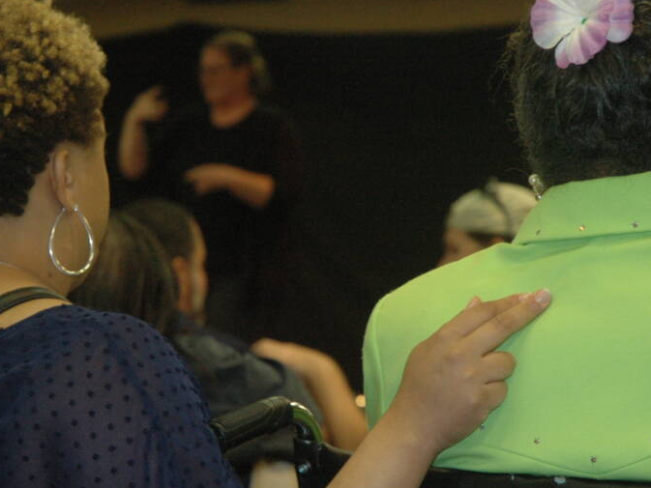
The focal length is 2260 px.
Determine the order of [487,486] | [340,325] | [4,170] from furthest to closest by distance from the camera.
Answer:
[340,325] → [4,170] → [487,486]

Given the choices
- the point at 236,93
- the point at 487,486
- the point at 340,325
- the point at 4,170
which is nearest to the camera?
the point at 487,486

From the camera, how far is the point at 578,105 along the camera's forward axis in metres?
2.09

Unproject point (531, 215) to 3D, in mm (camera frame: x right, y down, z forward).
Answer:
(202, -28, 2215)

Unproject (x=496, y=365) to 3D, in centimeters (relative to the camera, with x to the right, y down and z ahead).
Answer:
(15, 11, 199)

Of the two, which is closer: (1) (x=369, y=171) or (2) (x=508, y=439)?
(2) (x=508, y=439)

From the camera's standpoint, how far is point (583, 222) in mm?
2100

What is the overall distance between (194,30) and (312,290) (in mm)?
1709

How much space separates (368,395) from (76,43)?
0.51 m

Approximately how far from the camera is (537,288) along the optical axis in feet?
6.87

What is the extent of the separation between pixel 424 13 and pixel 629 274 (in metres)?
9.97

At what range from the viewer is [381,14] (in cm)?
1202

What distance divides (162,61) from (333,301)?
70.0 inches

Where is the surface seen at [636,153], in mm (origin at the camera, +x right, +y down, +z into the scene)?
(290, -85, 2112)

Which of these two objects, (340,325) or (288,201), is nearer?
(288,201)

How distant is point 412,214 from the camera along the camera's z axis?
442 inches

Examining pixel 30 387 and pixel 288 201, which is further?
pixel 288 201

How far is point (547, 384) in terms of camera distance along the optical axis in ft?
6.54

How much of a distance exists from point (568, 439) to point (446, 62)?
922 centimetres

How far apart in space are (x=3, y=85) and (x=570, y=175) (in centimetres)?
59

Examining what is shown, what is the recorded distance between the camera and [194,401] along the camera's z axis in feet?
7.30

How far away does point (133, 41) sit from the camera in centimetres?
1213

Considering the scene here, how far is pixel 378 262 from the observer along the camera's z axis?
11.3 m
